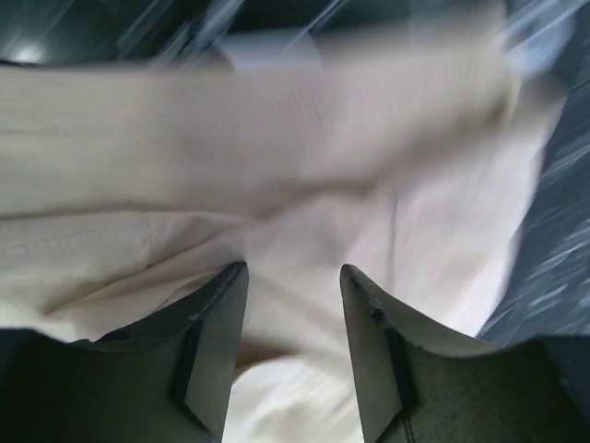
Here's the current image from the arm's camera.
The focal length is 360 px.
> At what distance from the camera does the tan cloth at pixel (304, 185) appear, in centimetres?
I'd say 14.2cm.
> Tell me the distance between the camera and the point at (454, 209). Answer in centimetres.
About 16.8cm.
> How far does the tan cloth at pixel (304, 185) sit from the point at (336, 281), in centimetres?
I'd say 5.1cm.
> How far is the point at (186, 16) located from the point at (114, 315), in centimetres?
Somewhere around 10.6cm.
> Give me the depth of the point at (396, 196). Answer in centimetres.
It's 15.6cm away.
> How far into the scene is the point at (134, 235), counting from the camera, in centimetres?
About 12.7cm from the camera.
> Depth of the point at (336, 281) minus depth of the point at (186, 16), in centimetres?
6.3cm farther.
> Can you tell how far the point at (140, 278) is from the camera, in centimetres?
It's about 13.4cm away.
